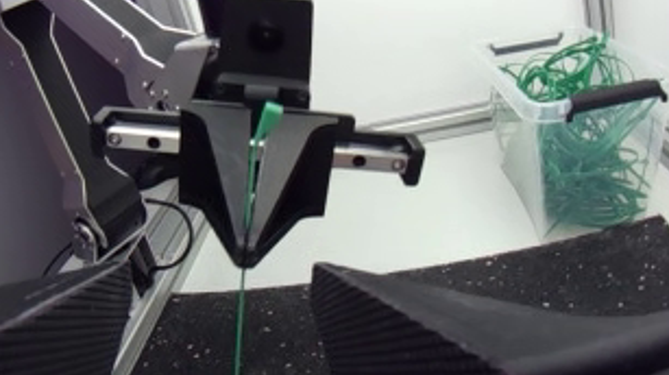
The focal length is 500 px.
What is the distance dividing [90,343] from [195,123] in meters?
0.134

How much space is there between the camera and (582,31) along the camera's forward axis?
2.041ft

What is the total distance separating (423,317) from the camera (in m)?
0.074

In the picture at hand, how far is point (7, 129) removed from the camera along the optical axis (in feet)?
4.892

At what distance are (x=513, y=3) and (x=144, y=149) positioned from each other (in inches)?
28.48

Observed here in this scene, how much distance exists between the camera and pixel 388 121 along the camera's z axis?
33.45 inches

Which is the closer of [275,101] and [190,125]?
[190,125]

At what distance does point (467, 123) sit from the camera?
82.1 centimetres

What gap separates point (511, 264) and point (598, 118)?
171mm

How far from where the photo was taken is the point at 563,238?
0.516 meters

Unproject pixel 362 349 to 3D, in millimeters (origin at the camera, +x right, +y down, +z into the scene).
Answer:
(6, 32, 94)

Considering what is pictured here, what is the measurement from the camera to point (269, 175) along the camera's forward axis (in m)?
0.184

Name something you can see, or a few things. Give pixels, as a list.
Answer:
- clear bin (576, 134)

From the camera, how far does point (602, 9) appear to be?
715 millimetres

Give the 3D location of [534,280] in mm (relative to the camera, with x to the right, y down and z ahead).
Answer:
(204, 94, 466)

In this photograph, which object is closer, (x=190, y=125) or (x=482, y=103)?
(x=190, y=125)

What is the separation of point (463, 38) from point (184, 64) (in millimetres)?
604

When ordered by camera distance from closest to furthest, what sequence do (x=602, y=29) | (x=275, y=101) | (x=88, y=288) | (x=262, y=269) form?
1. (x=88, y=288)
2. (x=275, y=101)
3. (x=262, y=269)
4. (x=602, y=29)
